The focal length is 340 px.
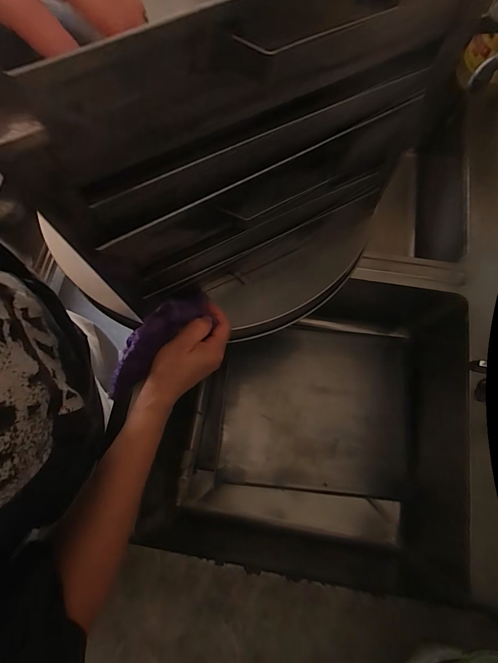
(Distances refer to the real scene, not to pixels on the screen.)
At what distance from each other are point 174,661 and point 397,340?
0.59 metres

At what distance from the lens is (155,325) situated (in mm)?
358

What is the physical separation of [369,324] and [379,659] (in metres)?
0.49

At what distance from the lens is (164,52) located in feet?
0.58

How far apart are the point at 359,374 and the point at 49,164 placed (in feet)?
1.94

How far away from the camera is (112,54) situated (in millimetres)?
165

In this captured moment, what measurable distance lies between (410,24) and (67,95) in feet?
0.76

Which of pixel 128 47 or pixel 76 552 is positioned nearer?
pixel 128 47

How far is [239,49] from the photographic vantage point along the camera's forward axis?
19.0 cm

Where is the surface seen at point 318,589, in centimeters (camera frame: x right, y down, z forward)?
(7.9, 29.4, 39.1)

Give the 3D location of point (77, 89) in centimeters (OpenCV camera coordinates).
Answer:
(-8.6, -12.1, 17.1)

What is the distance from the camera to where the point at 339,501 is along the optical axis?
2.021 feet

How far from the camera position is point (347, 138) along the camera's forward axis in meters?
0.31

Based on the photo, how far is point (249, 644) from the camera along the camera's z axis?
0.38 metres

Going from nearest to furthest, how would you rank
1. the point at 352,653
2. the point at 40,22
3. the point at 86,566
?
the point at 40,22
the point at 86,566
the point at 352,653

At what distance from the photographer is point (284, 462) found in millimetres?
600

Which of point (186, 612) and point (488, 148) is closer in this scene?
point (186, 612)

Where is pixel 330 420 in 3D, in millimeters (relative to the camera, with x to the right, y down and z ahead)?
(147, 161, 620)

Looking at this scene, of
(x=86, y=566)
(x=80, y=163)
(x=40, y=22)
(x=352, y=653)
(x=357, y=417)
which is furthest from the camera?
(x=357, y=417)

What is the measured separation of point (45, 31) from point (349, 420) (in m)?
0.62

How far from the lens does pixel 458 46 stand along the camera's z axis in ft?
0.90

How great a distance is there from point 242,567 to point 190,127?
45.2 centimetres

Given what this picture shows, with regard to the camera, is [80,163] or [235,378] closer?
[80,163]
